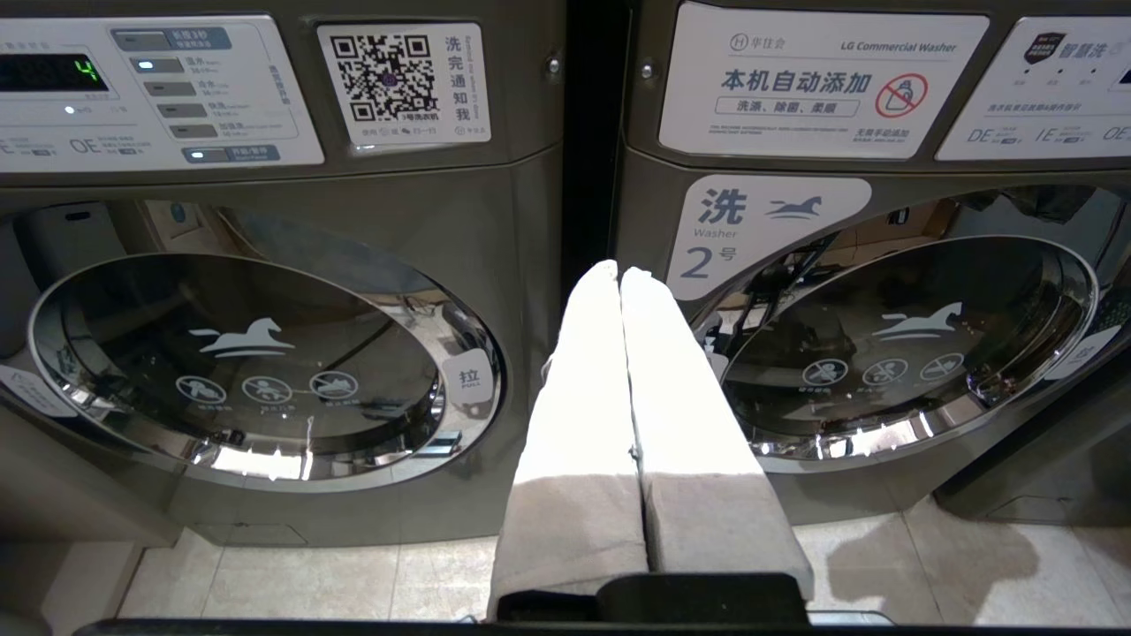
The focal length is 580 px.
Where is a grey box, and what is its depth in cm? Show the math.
Pixel: (194, 131)
Edges: (171, 131), (216, 131)
Size in pixels = 216 - 171 = 45 px
True size ~ 2.8 cm
Depth = focal length * true size / size in pixels = 580 * 2.8 / 45 = 36.1 cm
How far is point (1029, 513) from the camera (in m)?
1.09
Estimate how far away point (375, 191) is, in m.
0.44
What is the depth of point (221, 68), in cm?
35.5
